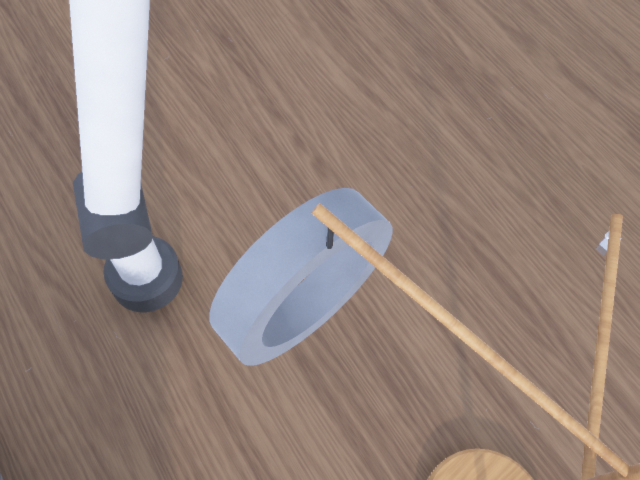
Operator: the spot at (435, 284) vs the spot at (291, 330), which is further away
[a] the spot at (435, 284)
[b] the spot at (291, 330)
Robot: a
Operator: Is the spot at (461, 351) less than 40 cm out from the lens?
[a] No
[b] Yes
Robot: a
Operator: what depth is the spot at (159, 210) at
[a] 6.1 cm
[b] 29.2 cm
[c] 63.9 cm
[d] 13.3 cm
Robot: c
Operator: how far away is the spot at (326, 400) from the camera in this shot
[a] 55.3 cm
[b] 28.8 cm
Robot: a
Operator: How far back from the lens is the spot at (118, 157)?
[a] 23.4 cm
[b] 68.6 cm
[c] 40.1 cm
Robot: c
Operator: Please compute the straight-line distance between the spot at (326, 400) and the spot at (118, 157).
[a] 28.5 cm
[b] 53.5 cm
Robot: a
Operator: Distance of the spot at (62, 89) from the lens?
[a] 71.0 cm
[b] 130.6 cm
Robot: a
